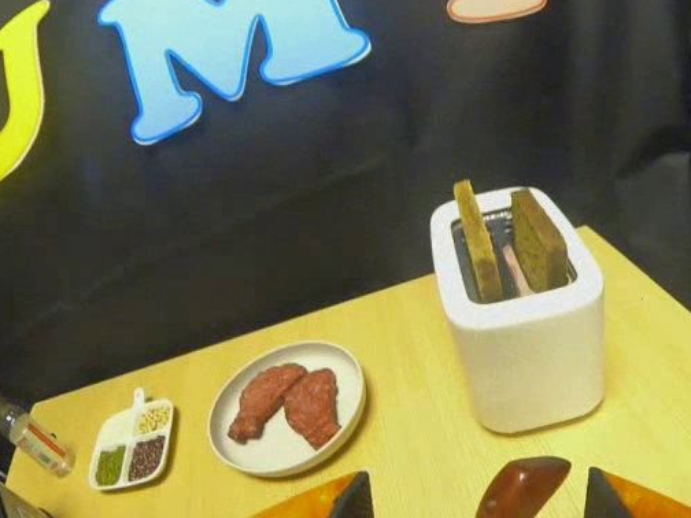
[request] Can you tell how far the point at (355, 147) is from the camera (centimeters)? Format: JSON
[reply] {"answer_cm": 61.3}
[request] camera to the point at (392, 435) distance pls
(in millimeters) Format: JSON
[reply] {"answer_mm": 395}
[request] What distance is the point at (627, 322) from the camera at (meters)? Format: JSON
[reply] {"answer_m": 0.397}
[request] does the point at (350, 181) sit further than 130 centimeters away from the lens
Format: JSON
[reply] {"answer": false}
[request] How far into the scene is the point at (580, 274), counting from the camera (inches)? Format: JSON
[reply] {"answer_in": 10.8}
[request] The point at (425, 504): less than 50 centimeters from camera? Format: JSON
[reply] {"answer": true}
